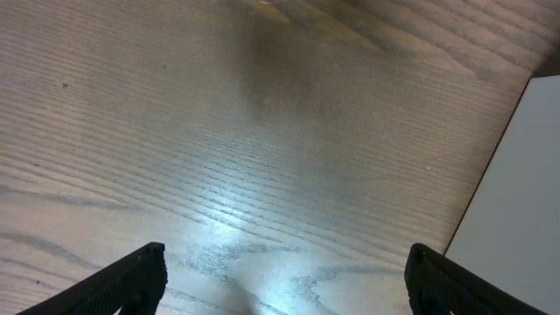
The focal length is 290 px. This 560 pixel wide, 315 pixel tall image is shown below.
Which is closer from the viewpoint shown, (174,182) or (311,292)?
(174,182)

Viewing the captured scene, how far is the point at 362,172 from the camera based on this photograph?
247 millimetres

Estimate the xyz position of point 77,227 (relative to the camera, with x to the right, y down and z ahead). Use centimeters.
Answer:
(-17.9, 6.0, 24.6)

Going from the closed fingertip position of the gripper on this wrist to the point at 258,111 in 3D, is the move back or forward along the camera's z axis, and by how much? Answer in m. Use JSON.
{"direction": "forward", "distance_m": 0.140}

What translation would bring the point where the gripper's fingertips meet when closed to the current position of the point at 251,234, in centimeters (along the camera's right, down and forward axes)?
(-2.6, 3.4, 15.7)

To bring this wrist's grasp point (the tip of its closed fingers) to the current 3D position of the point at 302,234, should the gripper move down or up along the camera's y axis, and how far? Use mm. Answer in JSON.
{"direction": "down", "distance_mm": 35}

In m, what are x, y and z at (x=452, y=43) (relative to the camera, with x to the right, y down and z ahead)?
(0.140, -0.094, 0.231)

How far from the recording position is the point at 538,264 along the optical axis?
179 millimetres

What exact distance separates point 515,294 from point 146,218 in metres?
0.282

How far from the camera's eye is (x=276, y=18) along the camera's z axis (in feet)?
0.733

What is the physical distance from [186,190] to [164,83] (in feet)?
0.296

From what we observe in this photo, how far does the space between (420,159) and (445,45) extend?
0.096 meters

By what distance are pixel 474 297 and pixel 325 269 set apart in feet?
0.697

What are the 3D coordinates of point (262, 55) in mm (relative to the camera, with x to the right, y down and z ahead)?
(-16, -82, 228)

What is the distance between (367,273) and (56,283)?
0.284m

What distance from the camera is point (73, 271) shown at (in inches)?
9.96

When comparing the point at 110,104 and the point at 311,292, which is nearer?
the point at 110,104

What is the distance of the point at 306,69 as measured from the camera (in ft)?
0.757

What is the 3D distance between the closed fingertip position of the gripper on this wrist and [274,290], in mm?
189

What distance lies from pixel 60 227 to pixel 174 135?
0.432 ft

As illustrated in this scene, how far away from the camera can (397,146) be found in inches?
9.60

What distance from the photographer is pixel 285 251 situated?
0.256 metres

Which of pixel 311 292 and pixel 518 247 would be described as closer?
pixel 518 247

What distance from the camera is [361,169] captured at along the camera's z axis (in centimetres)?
24.6

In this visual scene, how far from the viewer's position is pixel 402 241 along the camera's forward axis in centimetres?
25.8
